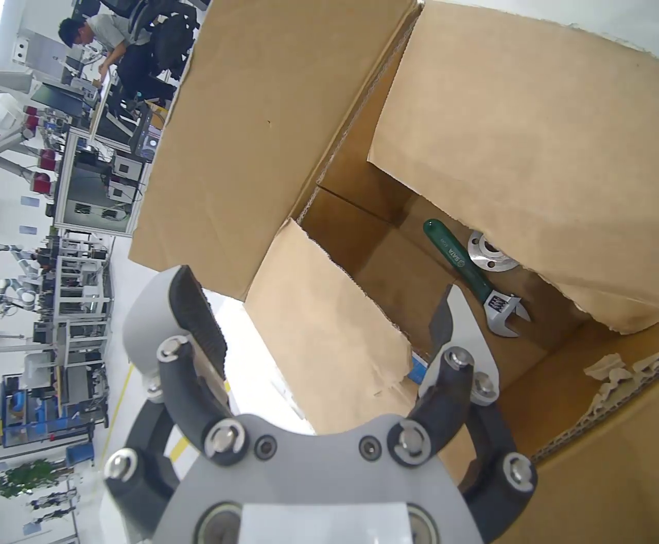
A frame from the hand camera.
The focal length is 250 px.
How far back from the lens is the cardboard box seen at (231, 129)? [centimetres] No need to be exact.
roughly 20 cm

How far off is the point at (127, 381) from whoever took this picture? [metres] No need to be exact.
roughly 3.03 m

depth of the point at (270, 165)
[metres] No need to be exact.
roughly 0.22 m

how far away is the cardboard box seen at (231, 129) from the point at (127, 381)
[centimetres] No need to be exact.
roughly 401 cm

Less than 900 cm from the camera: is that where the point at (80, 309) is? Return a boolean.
true

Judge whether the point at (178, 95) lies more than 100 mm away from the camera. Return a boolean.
true

